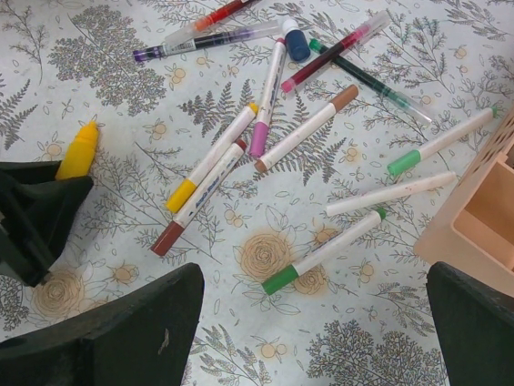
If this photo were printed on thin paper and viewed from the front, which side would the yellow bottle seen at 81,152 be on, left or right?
left
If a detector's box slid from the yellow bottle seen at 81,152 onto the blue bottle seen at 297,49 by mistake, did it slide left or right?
right
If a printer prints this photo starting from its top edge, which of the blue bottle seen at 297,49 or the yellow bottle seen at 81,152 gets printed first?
the blue bottle
